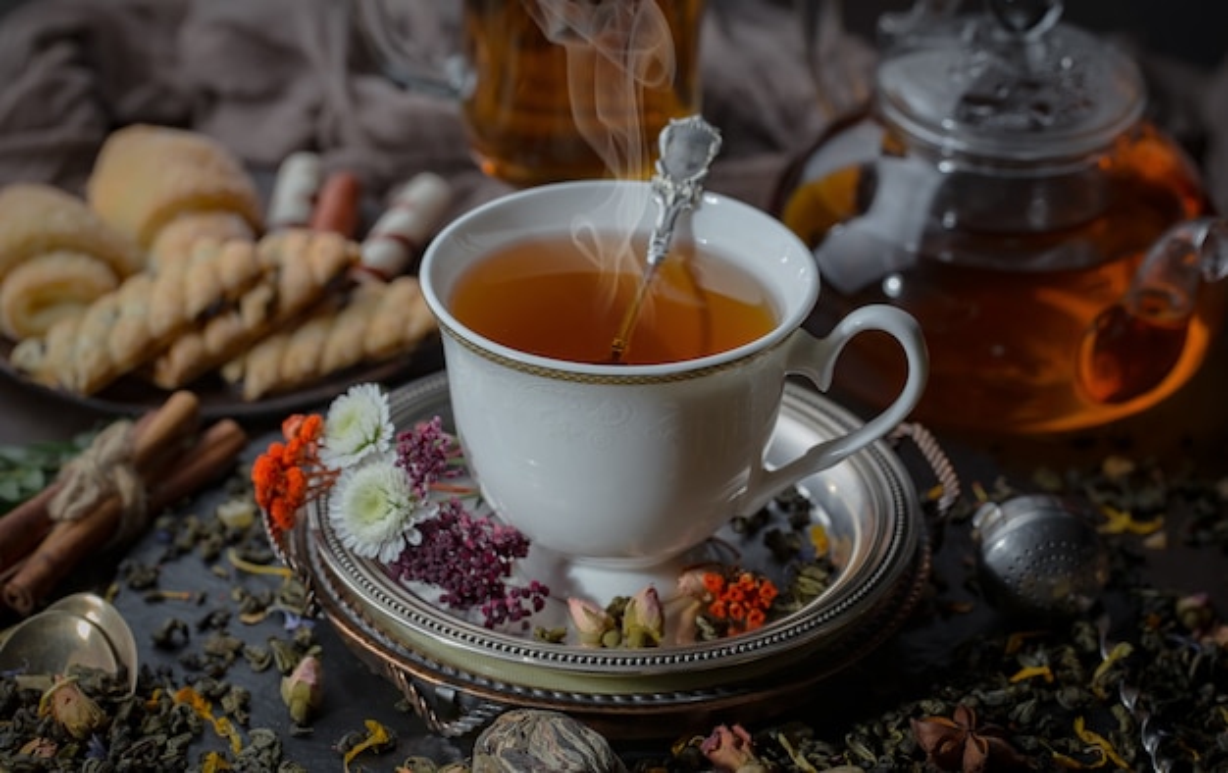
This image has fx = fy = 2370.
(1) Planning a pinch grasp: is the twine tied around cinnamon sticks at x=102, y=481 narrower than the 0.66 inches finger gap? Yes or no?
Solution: no
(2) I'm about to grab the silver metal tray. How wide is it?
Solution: 5.5 inches
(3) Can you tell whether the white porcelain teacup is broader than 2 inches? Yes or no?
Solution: yes
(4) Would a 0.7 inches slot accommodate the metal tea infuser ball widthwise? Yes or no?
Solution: no
